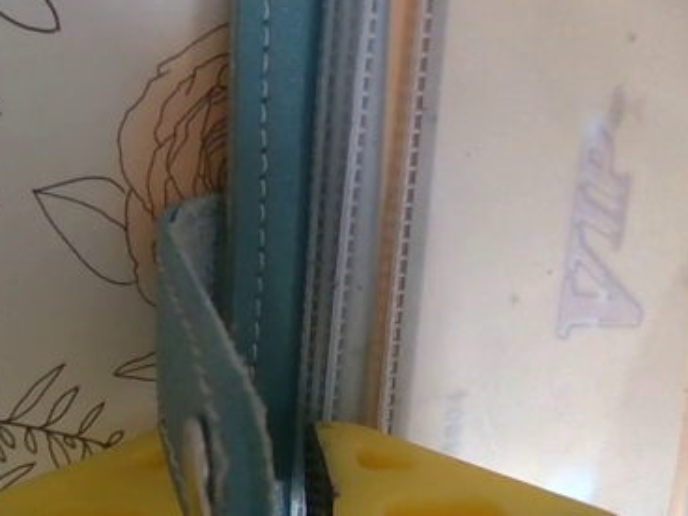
estimated depth of the spot at column 42, row 186	3.1 inches
the spot at column 94, row 294 camera depth	3.4 inches
direct distance the spot at column 251, row 322–the spot at column 505, row 257	1.2 inches
point-to-point distance the spot at column 219, row 214–the spot at column 42, row 186	0.8 inches
